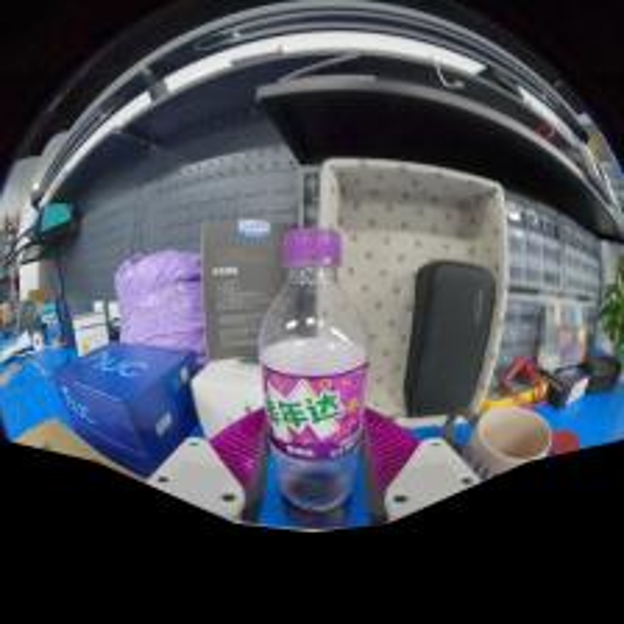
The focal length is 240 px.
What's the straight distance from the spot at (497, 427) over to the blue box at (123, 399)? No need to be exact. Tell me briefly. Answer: Around 38 centimetres.
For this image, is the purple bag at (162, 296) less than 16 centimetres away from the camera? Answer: no
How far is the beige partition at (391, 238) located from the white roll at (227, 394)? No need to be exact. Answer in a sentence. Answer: That's roughly 30 centimetres.
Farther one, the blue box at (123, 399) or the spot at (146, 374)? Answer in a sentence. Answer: The spot at (146, 374) is farther.
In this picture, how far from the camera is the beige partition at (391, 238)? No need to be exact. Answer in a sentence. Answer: It's 33 centimetres away.
